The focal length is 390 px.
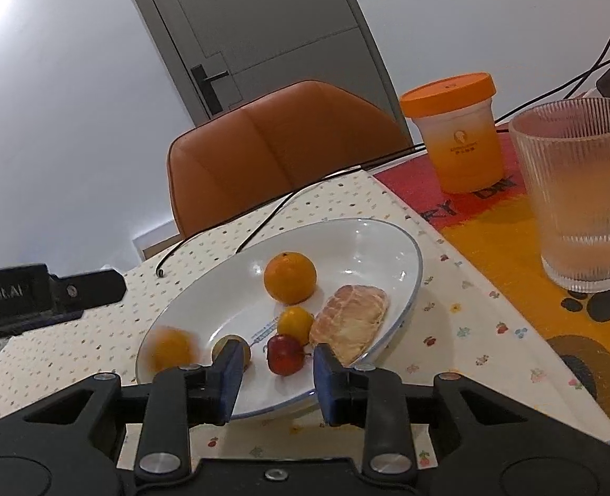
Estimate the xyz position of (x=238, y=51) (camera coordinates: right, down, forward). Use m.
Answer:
(-0.279, -0.858, 1.550)

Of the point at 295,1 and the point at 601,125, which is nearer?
the point at 601,125

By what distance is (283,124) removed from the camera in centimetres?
76.3

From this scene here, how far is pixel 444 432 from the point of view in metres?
0.075

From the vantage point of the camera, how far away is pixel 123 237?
5.832 feet

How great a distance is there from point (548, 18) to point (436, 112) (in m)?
0.567

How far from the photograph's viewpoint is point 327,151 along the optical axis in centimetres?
77.0

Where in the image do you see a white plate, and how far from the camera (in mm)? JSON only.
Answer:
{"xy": [402, 245], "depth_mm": 260}

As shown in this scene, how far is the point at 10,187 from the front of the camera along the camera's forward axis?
1.591 meters

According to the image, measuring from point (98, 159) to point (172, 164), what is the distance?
1231 millimetres

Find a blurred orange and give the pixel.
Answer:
(170,347)

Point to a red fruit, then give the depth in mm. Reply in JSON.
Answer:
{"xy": [286, 352], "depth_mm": 230}

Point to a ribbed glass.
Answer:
(580,191)

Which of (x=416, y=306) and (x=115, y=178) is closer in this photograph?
(x=416, y=306)

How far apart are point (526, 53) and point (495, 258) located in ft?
2.480

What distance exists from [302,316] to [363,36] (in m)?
1.688

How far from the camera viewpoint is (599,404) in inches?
5.24

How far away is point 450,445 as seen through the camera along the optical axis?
69 millimetres

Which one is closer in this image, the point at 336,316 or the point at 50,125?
the point at 336,316

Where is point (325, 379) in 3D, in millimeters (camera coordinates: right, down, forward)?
(6, 36, 104)

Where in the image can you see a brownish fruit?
(220, 346)

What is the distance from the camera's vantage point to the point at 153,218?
1771 mm

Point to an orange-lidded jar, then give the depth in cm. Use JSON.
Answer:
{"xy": [457, 140], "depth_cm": 35.2}
